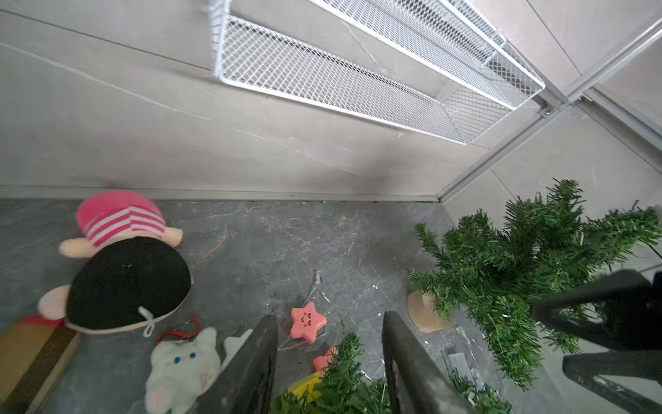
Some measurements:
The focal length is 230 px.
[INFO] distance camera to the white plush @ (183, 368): 26.6 centimetres
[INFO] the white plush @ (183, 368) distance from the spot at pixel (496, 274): 45.7 centimetres
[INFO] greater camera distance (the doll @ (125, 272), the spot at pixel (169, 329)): the spot at pixel (169, 329)
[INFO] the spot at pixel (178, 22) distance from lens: 25.5 centimetres
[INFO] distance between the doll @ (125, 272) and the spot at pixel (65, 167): 22.6 centimetres
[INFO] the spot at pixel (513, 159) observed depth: 73.6 centimetres
